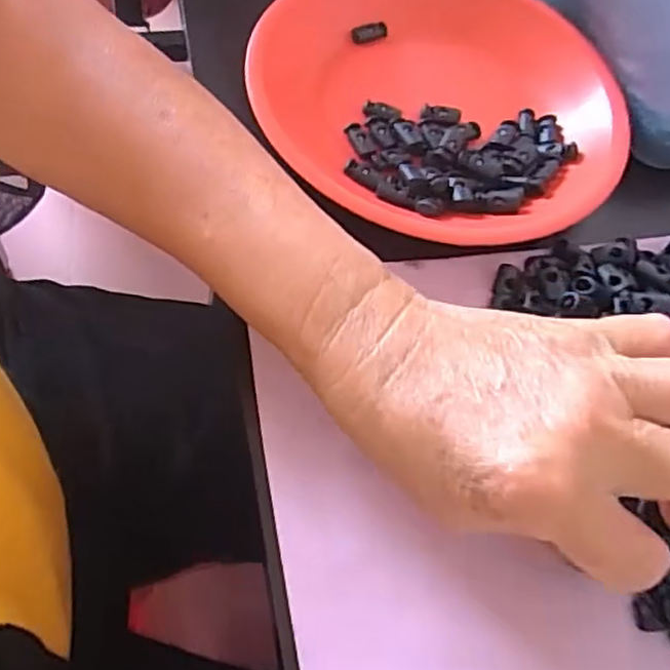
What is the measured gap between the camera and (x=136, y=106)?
261mm

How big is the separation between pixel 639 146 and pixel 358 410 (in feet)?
0.778

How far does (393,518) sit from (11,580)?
0.465 ft

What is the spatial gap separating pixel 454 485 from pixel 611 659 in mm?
97

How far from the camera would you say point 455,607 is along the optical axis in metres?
0.291

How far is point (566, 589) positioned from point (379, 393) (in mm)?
107

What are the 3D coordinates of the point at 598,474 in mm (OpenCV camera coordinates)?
(77, 39, 245)

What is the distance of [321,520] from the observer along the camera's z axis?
0.946 feet

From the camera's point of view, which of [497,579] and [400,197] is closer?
[497,579]

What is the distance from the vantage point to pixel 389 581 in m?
0.288

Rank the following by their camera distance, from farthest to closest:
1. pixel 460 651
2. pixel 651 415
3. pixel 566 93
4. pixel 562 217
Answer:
pixel 566 93 → pixel 562 217 → pixel 460 651 → pixel 651 415

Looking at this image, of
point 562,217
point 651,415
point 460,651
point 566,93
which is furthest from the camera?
point 566,93

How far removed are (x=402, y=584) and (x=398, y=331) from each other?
0.311 ft

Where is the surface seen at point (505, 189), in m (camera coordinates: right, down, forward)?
(0.081, -0.075, 0.356)

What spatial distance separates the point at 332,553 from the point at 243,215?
12.9 cm

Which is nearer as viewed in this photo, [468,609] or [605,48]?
[468,609]

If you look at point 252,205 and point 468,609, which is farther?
point 468,609

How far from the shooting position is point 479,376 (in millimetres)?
253

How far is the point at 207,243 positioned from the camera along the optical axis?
26.2 cm

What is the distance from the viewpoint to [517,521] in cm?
24.5

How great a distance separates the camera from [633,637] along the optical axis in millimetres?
300

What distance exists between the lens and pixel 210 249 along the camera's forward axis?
0.263m

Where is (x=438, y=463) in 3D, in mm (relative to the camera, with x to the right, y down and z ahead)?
(31, 38, 250)
